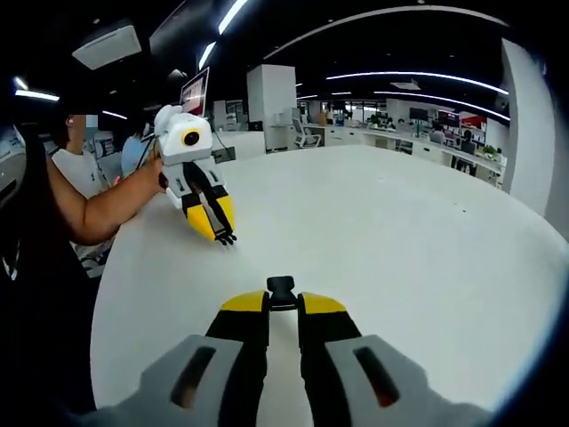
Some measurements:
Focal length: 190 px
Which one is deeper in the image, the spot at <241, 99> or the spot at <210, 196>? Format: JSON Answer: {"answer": "spot at <241, 99>"}
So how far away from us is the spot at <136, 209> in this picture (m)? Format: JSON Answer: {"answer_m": 0.304}
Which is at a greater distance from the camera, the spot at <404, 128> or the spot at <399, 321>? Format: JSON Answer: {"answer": "spot at <404, 128>"}
